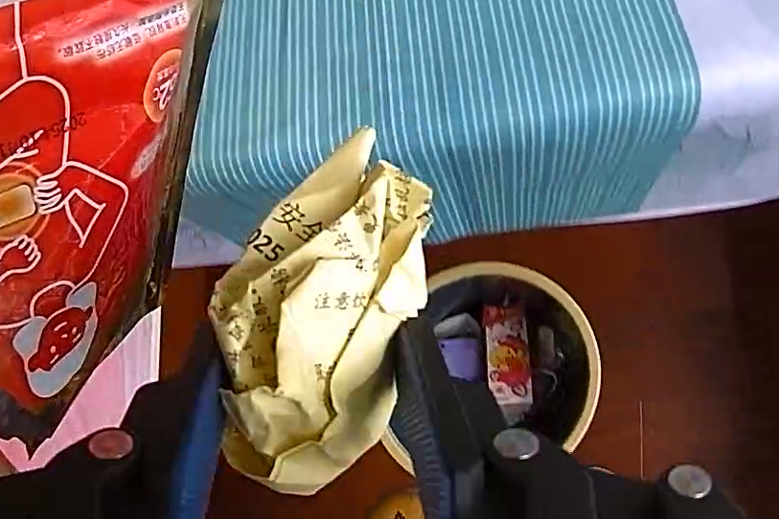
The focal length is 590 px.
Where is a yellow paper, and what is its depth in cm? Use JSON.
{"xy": [319, 294], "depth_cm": 10.6}
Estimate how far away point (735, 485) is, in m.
0.578
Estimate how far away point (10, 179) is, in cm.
12.7
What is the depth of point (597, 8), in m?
0.194
